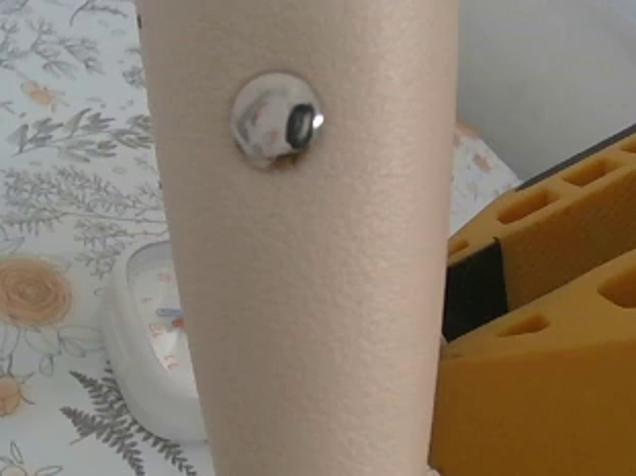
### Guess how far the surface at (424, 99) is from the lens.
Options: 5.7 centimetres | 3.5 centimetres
5.7 centimetres

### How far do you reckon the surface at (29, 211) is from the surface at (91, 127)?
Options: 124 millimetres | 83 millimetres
83 millimetres

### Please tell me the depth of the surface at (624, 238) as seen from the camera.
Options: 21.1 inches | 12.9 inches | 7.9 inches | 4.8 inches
4.8 inches

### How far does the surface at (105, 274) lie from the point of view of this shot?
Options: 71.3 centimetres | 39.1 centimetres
39.1 centimetres

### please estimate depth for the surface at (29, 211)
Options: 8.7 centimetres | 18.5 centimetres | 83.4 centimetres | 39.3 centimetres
39.3 centimetres

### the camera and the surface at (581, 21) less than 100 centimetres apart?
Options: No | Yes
Yes

